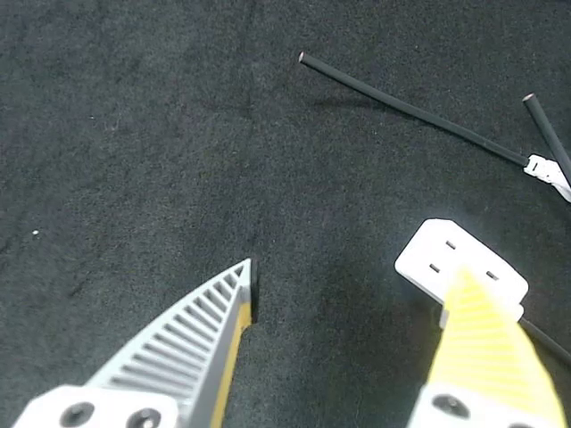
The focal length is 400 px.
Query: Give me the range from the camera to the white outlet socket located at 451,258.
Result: About 16.9 centimetres.
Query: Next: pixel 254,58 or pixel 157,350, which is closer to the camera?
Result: Pixel 157,350.
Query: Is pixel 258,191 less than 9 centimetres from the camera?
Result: No.
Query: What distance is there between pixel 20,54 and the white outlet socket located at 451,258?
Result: About 23.8 centimetres.
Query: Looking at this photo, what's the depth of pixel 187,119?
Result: About 20.9 centimetres.
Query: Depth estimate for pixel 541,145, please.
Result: About 20.8 centimetres.
